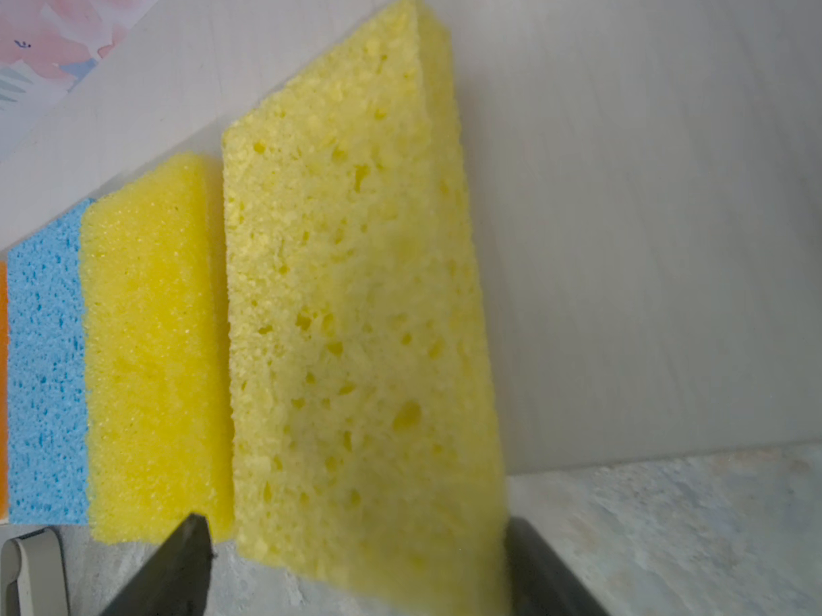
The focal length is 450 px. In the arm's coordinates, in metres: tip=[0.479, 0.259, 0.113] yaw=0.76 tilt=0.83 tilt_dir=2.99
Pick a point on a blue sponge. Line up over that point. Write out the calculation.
Blue sponge: pixel (47, 336)
Where the gripper would land: (355, 538)
Error right in the image ≈ -0.164 m
Error up in the image ≈ 0.045 m
Image right, in the arm's axes = (cos(yaw), sin(yaw)) = (cos(0.76), sin(0.76)) = (0.725, 0.689)
Image up, in the arm's axes = (-sin(yaw), cos(yaw)) = (-0.689, 0.725)
Move = error right * image right + error up * image up = -0.164 * (0.725, 0.689) + 0.045 * (-0.689, 0.725) = (-0.150, -0.080) m
New position = tip + move = (0.479, 0.259) + (-0.150, -0.080) = (0.329, 0.179) m
Distance to move = sqrt((-0.150)^2 + (-0.080)^2) = 0.170 m
Already lined up (within 0.02 m)? 0.170 >= 0.02, so no
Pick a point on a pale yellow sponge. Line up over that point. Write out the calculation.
Pale yellow sponge: pixel (367, 426)
Where the gripper would land: (355, 538)
Error right in the image ≈ 0.003 m
Error up in the image ≈ 0.022 m
Image right, in the arm's axes = (cos(yaw), sin(yaw)) = (cos(0.76), sin(0.76)) = (0.725, 0.689)
Image up, in the arm's axes = (-sin(yaw), cos(yaw)) = (-0.689, 0.725)
Move = error right * image right + error up * image up = 0.003 * (0.725, 0.689) + 0.022 * (-0.689, 0.725) = (-0.013, 0.018) m
New position = tip + move = (0.479, 0.259) + (-0.013, 0.018) = (0.466, 0.277) m
Distance to move = sqrt((-0.013)^2 + 0.018^2) = 0.022 m
Already lined up (within 0.02 m)? 0.022 >= 0.02, so no
